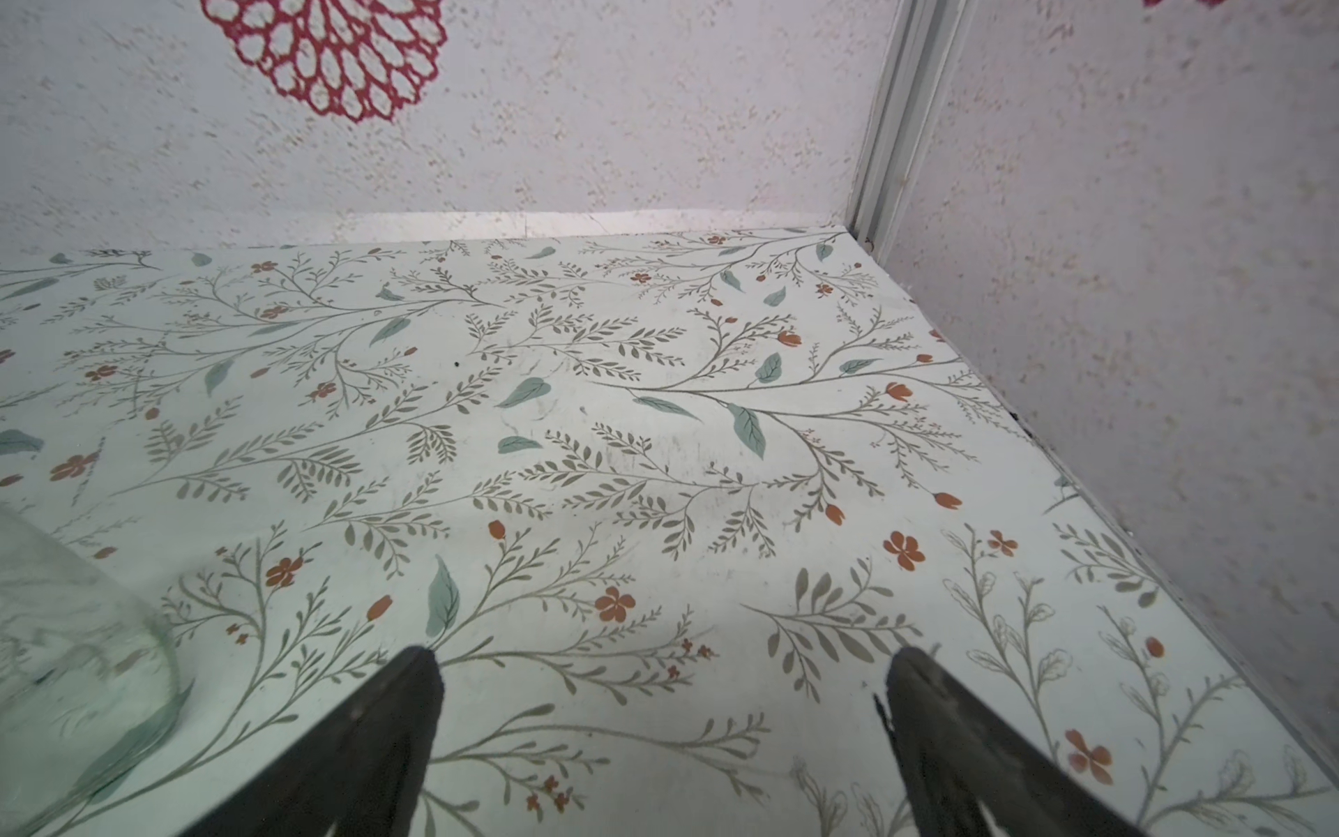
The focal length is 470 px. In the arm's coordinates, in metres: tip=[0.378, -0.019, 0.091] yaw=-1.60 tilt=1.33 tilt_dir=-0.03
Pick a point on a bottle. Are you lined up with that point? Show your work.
Bottle: at (118, 687)
Where the gripper would land if lowered vertically: (665, 792)
Offset right in the image ~ -0.190 m
Offset up in the image ~ 0.023 m
Image right, in the arm's axes = (cos(yaw), sin(yaw)) = (cos(-1.60), sin(-1.60)) = (-0.029, -1.000)
Image up, in the arm's axes = (-sin(yaw), cos(yaw)) = (1.000, -0.029)
Move = offset right * image right + offset up * image up = -0.190 * (-0.029, -1.000) + 0.023 * (1.000, -0.029) = (0.029, 0.189) m
Goal = tip + move = (0.378, -0.019) + (0.029, 0.189) = (0.407, 0.170) m
Distance to move = sqrt(0.029**2 + 0.189**2) = 0.191 m
Lined up (within 0.02 m)? 0.191 >= 0.02, so no
